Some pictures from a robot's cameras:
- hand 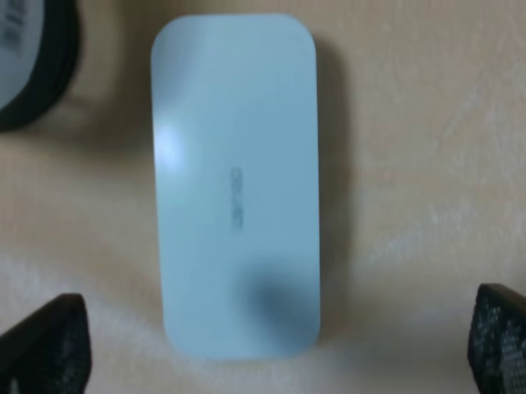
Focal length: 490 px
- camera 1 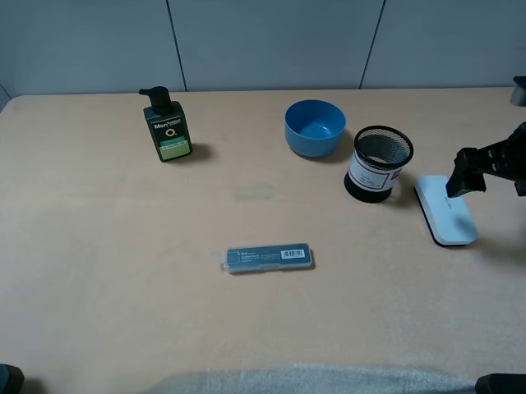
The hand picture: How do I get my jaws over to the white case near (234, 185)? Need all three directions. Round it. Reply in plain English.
Head 1 centimetre left, 1 centimetre up and 7 centimetres forward.

